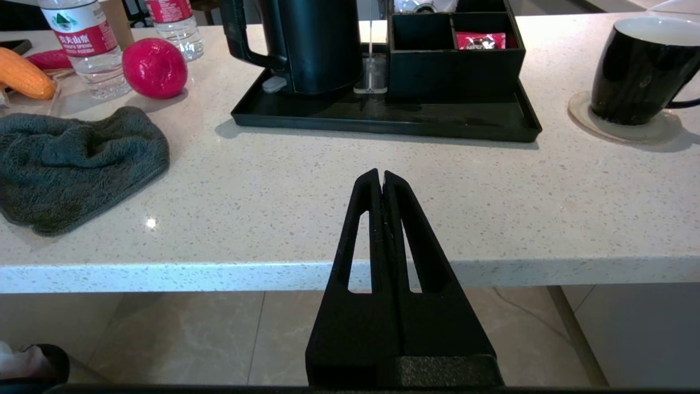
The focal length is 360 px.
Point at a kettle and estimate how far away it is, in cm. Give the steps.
Position in the image: (316, 44)
Endpoints: (228, 47), (360, 47)
Size in the image = 360 - 228 = 132 px
Real size ≈ 16.7 cm
Depth = focal length * real size / size in the image = 360 * 16.7 / 132 = 45.5 cm
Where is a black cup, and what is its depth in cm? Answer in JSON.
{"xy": [639, 71], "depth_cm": 37.4}
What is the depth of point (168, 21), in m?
0.560
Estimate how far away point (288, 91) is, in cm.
49.0
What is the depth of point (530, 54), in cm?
57.7
